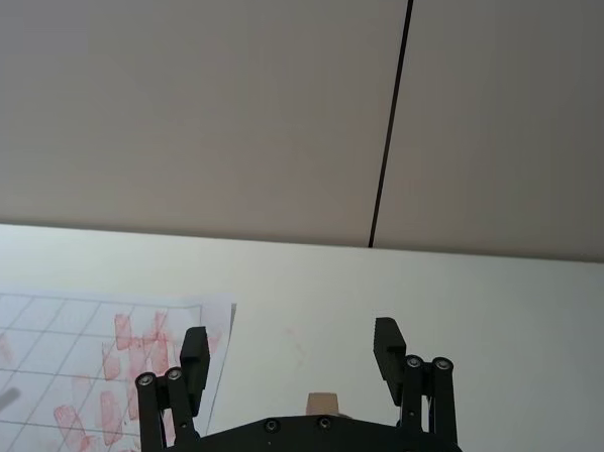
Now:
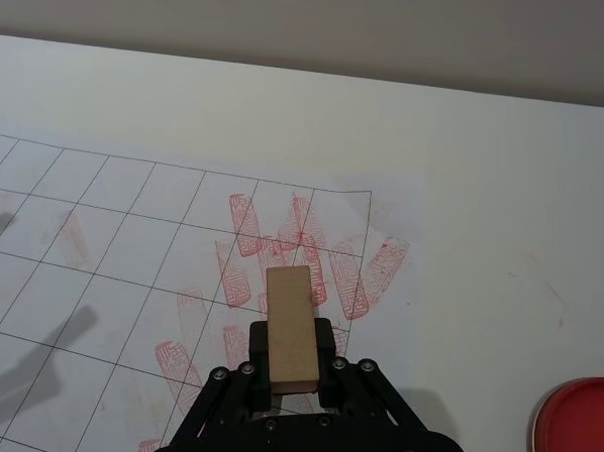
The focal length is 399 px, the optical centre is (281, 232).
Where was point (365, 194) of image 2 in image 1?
[198, 307]
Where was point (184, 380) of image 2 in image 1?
[71, 427]
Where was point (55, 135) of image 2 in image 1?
out of view
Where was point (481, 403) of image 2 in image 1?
hidden
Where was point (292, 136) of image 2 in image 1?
[157, 278]
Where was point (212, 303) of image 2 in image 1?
[95, 379]
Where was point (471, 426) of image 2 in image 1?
hidden
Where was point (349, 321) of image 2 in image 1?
hidden
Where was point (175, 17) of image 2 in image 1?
[88, 209]
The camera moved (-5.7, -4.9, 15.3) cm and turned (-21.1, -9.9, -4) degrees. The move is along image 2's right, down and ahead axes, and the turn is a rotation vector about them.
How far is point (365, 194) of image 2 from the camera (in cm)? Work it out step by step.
Same point in image 1: (198, 307)
Lens distortion: small
With the camera's turn undone = (198, 307) rotated by (21.1, 9.9, 4) degrees = (269, 155)
Disparity in x = 269 − 365 = -96 px
Pixels from centre = 269 − 281 = -12 px
Depth = (focal length × move right − pixels from centre × move ahead) / disparity = (399 × (-5.7) − (-12) × 15.3) / (-96) = (-2274.3 − (-183.6)) / (-96) = -2090.7 / (-96) = 21.8 cm
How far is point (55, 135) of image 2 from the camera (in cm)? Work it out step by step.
Same point in image 1: out of view, so can't triangulate
Depth by eye ≈ 25.0 cm
